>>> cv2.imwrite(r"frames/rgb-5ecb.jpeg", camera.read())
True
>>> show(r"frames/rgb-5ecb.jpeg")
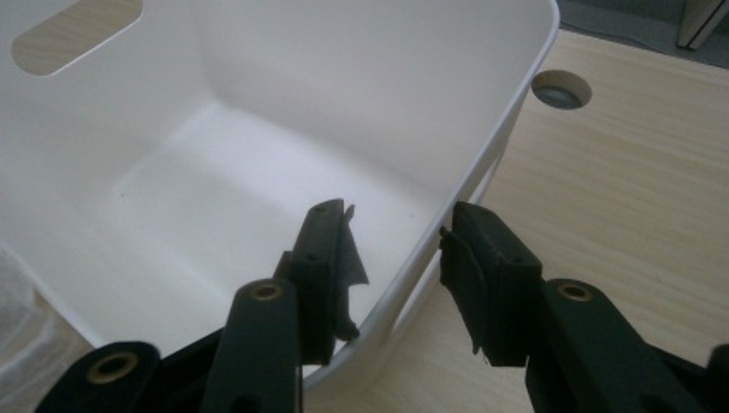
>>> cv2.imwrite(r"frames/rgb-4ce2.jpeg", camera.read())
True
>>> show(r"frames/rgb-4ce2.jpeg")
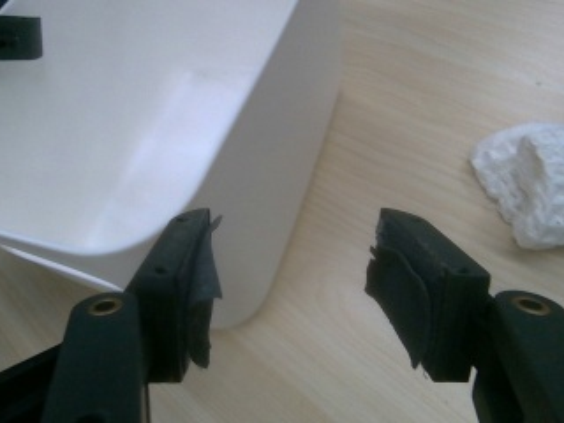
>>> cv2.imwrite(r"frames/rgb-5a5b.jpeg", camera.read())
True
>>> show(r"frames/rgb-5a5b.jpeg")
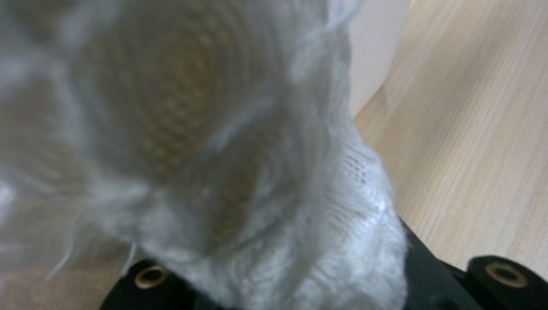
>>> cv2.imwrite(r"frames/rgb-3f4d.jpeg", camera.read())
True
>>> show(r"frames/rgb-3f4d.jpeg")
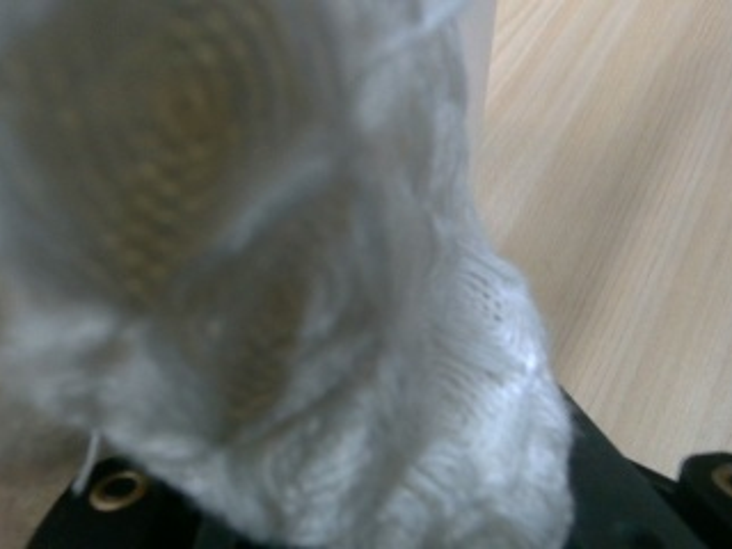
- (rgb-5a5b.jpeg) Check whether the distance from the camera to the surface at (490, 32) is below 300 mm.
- Yes.
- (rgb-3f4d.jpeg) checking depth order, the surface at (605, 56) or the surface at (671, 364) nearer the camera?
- the surface at (671, 364)
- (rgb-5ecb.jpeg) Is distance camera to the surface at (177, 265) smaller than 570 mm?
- Yes.
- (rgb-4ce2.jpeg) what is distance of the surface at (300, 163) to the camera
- About 257 mm.
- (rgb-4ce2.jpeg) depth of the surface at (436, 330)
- Approximately 75 mm.
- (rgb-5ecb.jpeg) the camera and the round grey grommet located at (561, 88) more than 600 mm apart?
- No.
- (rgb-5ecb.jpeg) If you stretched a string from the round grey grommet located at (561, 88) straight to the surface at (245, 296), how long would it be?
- Estimated: 362 mm.
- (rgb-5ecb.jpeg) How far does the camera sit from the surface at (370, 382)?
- Estimated at 207 mm.
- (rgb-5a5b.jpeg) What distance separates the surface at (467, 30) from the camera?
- It's 203 mm away.
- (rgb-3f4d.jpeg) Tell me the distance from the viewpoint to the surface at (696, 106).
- About 205 mm.
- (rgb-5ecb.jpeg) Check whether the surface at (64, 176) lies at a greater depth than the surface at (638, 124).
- No.
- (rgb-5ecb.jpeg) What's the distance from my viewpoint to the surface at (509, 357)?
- The depth is 75 mm.
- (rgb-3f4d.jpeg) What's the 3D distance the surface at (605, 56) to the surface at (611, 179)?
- ~70 mm
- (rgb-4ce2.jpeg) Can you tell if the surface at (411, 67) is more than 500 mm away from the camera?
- No.
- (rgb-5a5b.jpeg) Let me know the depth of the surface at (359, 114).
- The depth is 187 mm.
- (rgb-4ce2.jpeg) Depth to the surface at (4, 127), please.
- About 234 mm.
